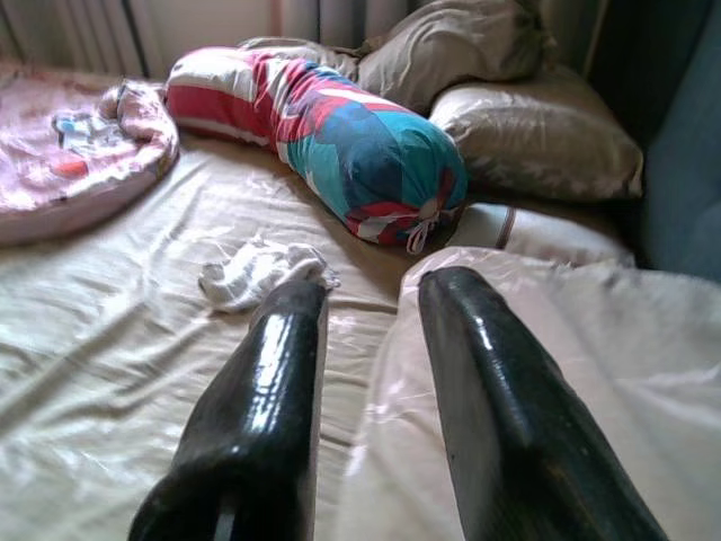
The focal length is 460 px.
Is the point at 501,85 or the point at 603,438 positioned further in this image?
the point at 501,85

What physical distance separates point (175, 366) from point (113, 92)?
2.959 ft

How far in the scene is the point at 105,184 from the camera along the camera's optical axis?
2.623 feet

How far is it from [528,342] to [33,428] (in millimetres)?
572

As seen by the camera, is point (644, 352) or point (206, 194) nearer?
point (644, 352)

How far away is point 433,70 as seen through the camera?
97.0 cm

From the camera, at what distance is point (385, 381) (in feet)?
1.32

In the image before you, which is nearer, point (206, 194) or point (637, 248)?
point (637, 248)

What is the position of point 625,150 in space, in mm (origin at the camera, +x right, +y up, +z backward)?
(464, 201, -784)

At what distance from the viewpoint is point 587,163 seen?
31.38 inches

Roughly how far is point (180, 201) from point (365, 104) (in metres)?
0.40

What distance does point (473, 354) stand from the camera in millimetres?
69

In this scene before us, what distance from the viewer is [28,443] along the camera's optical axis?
1.514 ft

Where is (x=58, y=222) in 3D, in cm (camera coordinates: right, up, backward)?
(-50.5, 7.2, -75.2)

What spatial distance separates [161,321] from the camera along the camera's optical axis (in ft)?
2.02

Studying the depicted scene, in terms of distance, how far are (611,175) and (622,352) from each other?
48.8 cm

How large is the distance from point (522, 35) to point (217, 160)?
677 millimetres

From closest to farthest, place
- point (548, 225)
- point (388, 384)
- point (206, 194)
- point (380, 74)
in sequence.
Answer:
1. point (388, 384)
2. point (548, 225)
3. point (206, 194)
4. point (380, 74)

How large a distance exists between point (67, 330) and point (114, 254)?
173mm

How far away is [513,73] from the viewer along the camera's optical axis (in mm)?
912

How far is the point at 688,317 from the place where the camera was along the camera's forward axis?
0.45m

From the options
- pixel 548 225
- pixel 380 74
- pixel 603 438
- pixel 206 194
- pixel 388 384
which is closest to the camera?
pixel 603 438

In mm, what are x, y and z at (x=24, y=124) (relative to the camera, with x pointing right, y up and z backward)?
(-768, 323, -1029)
